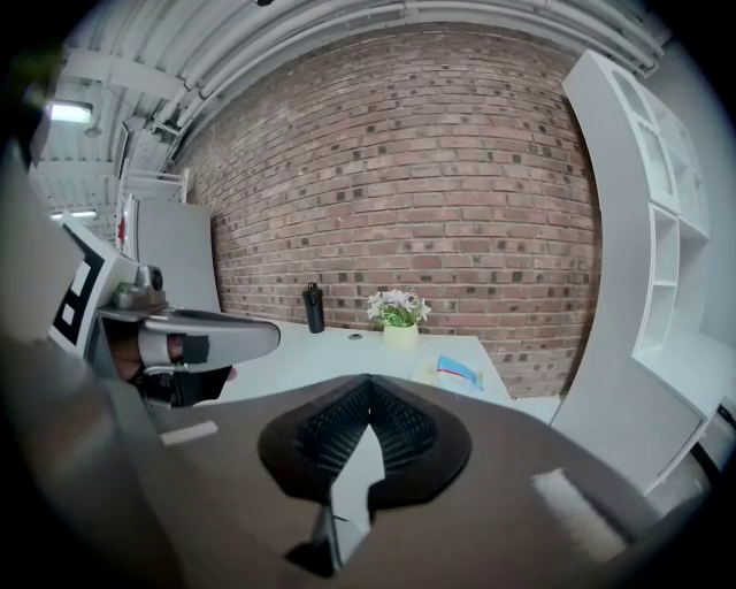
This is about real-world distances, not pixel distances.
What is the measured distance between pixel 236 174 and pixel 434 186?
1170mm

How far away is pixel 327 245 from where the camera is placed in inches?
28.65

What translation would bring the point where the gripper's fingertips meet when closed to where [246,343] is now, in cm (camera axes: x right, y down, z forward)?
(-8.3, -1.5, 0.2)

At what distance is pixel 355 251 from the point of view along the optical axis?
69.6 centimetres

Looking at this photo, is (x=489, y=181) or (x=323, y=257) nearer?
(x=489, y=181)

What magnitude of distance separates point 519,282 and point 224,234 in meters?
1.614

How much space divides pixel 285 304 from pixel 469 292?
863mm

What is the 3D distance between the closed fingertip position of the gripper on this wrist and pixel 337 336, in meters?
0.603

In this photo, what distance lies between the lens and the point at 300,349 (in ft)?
1.930

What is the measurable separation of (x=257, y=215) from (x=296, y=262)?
0.387 meters

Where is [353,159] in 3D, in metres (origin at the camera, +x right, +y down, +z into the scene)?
(-0.070, -0.549, 0.618)

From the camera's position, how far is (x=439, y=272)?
2.034 feet

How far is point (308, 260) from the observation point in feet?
2.522

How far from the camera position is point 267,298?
0.898 m

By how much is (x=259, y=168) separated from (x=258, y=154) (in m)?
0.102

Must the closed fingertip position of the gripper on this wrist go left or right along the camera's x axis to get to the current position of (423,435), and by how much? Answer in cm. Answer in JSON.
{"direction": "right", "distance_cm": 2.9}

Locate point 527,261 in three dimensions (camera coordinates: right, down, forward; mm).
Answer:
(585, -111, 514)

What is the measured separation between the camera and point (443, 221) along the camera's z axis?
0.580m

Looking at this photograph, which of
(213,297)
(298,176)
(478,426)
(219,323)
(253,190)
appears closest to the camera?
(478,426)

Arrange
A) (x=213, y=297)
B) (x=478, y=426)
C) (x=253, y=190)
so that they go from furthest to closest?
(x=213, y=297) → (x=253, y=190) → (x=478, y=426)

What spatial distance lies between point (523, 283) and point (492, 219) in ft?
0.885

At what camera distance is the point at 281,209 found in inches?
29.96

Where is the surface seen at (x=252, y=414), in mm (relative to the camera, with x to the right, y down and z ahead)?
(-45, 47, 50)

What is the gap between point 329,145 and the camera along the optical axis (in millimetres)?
631

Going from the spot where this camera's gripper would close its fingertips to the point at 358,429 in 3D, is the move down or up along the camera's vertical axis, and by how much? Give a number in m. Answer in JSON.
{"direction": "down", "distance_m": 0.029}

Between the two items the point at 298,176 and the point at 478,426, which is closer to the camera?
the point at 478,426
